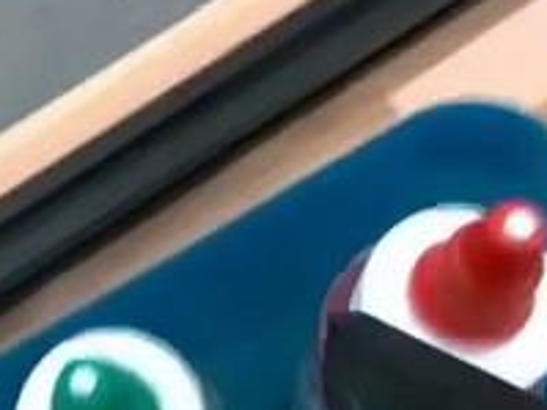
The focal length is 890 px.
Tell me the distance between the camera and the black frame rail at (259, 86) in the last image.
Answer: Approx. 23.3 cm
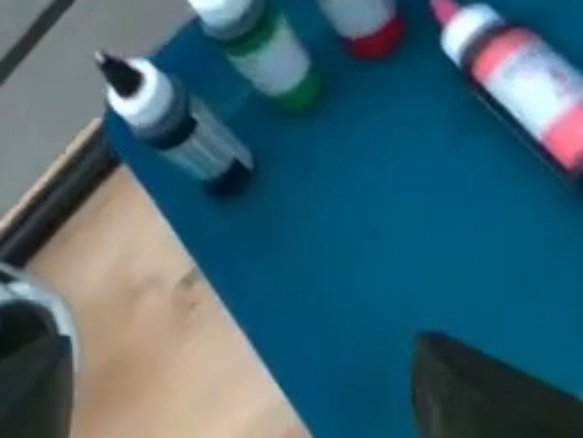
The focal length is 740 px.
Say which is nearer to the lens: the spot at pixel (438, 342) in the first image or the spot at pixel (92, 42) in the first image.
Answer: The spot at pixel (438, 342) in the first image
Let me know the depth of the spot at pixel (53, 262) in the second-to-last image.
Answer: Approx. 21.4 cm
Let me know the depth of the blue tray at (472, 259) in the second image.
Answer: Approx. 34.5 cm
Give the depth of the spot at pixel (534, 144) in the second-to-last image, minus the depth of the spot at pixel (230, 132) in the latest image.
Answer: -21.7 cm
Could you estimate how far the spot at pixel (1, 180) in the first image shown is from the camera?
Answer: Approx. 21.8 cm
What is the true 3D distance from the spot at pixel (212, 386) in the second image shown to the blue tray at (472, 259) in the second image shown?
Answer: Approx. 14.1 cm
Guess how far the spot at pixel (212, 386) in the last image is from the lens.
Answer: Approx. 37.2 cm
